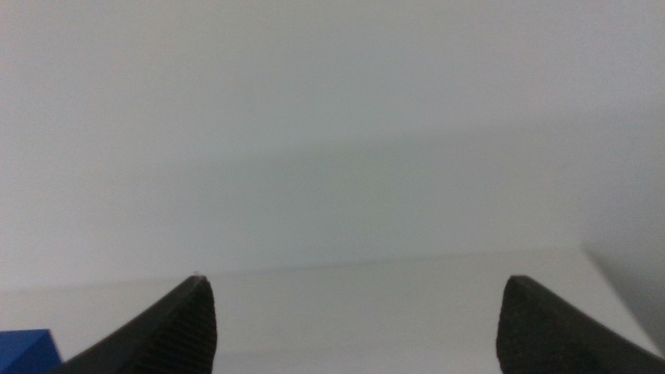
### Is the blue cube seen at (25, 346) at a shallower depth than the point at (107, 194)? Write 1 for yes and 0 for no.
1

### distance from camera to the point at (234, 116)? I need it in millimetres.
596 millimetres

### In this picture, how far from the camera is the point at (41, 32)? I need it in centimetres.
58 centimetres

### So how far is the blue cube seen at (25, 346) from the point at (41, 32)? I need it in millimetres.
414 millimetres

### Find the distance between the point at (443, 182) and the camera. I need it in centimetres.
62 centimetres

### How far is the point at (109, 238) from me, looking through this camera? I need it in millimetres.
681 millimetres

